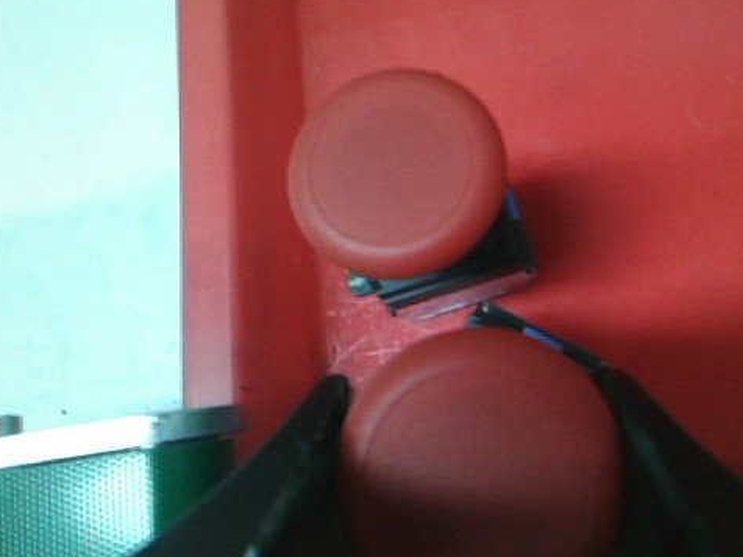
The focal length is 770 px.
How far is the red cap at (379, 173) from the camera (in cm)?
13.6
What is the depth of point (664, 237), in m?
0.20
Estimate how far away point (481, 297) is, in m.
0.19
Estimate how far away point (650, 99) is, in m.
0.21
